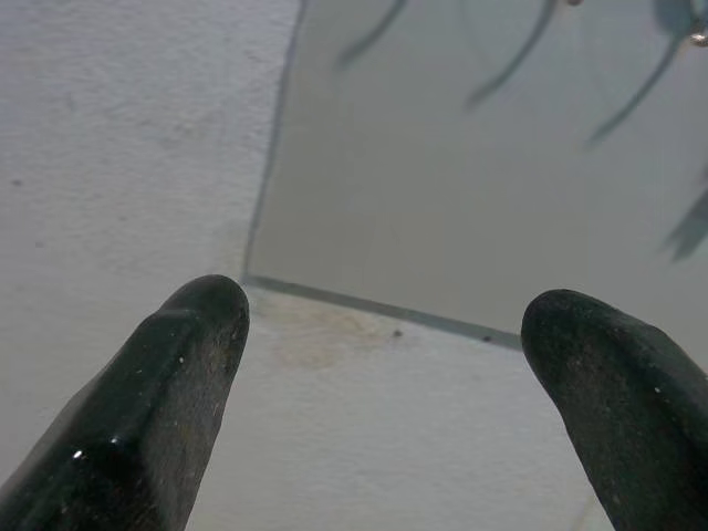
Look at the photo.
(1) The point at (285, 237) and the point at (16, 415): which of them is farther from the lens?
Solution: The point at (16, 415)
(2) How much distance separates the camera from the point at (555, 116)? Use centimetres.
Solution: Approximately 21.9 centimeters
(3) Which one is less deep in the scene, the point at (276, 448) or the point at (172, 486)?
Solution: The point at (172, 486)
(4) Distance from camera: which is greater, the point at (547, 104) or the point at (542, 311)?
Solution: The point at (547, 104)
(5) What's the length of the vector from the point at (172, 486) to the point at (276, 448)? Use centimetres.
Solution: Approximately 25.8 centimeters
